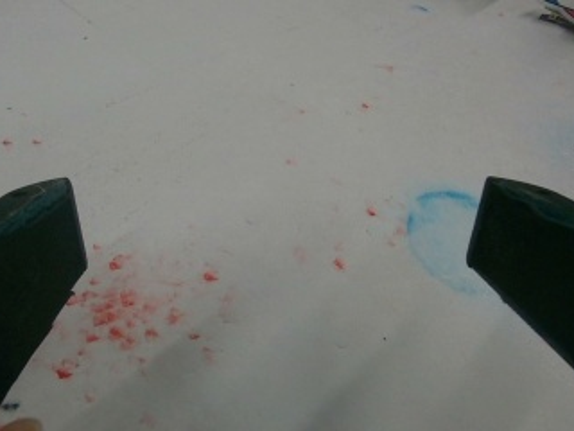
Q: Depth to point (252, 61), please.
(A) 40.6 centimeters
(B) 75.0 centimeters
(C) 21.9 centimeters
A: C
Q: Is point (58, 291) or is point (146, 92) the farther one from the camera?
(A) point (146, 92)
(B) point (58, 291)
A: A
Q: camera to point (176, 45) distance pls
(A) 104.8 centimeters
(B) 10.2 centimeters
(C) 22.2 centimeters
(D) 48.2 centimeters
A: C
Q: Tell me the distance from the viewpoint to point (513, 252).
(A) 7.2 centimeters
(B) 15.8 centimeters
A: A
